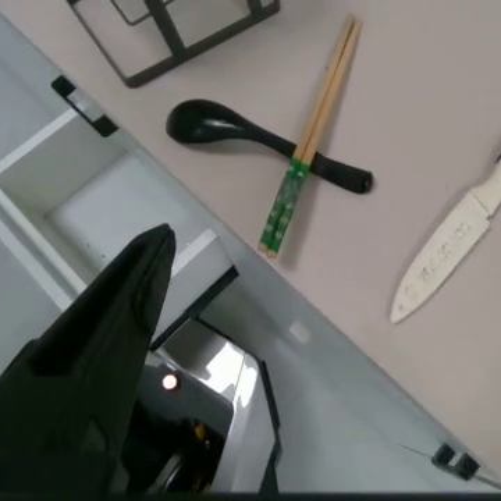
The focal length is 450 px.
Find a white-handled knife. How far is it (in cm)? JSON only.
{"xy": [464, 227], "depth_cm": 31.6}
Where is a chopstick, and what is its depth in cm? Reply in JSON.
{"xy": [340, 61], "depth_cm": 36.2}
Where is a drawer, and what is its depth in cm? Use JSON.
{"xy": [77, 192], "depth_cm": 79.2}
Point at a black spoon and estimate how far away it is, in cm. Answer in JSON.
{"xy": [203, 123], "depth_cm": 32.7}
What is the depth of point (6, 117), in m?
1.25
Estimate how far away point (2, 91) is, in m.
1.27
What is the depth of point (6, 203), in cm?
65.2
